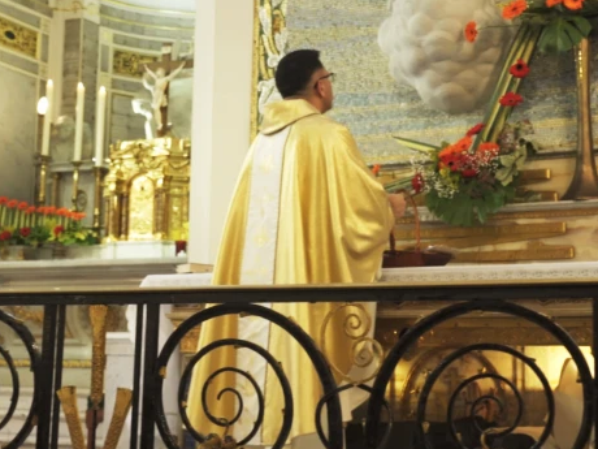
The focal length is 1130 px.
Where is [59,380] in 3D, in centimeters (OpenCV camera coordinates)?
(-73, 47, 342)

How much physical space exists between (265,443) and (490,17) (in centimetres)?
315

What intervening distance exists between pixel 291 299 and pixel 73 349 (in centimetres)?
659

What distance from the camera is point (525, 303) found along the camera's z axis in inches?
203

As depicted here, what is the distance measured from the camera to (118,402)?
3.37m

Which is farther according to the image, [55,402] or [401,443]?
[401,443]

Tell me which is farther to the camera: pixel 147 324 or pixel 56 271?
pixel 56 271

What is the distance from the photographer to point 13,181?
425 inches

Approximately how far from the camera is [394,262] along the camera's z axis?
5705 mm

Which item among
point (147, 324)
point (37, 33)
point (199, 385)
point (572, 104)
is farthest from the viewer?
point (37, 33)

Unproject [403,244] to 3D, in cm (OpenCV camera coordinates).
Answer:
(62, 12, 669)

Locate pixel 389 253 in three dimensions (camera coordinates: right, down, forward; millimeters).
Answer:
(461, 146, 5764)

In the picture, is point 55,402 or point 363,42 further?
point 363,42

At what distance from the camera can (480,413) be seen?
568 cm

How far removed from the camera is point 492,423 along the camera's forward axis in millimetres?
5293

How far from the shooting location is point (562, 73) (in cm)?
657

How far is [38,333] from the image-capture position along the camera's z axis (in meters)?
9.39

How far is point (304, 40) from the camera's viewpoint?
736 centimetres

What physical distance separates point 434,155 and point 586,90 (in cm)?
92

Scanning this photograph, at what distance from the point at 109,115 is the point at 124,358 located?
565 centimetres

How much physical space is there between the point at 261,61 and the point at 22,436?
14.8 ft

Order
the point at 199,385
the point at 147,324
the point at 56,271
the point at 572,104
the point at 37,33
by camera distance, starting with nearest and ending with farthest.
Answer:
1. the point at 147,324
2. the point at 199,385
3. the point at 572,104
4. the point at 56,271
5. the point at 37,33

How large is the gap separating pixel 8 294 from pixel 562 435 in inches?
106
